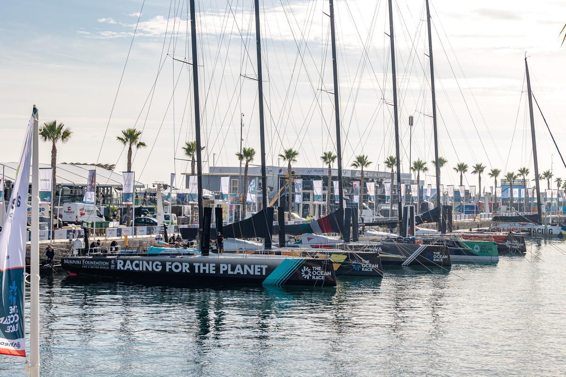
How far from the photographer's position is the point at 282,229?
131 feet

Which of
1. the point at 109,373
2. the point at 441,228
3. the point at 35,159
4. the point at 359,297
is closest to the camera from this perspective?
the point at 35,159

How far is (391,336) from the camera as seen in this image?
2431 centimetres

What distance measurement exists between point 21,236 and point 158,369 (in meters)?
10.7

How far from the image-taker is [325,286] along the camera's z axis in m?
36.8

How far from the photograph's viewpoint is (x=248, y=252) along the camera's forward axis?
4022 centimetres

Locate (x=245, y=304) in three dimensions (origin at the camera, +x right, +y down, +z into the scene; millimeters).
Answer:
(-1984, 6075, 31016)

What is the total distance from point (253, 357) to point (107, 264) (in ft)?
68.5

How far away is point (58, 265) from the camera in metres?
43.3

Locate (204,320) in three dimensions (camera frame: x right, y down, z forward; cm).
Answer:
(-356, 600, 2694)

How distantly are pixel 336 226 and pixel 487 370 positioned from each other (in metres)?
24.5

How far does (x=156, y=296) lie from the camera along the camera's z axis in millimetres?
33531

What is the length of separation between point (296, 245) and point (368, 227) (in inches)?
1122

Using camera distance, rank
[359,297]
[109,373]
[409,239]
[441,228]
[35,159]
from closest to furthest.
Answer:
[35,159], [109,373], [359,297], [409,239], [441,228]

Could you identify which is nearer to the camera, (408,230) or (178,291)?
(178,291)

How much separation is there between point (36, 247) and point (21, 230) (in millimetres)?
429

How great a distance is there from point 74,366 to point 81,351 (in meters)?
1.87

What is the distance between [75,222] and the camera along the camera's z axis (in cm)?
6662

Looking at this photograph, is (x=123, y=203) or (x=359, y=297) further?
(x=123, y=203)

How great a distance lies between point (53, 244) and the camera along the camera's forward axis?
45188 mm

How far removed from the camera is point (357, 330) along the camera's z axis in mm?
25391

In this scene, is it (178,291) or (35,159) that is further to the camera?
(178,291)

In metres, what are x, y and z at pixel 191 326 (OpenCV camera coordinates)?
(-3.98, 5.99, 25.75)
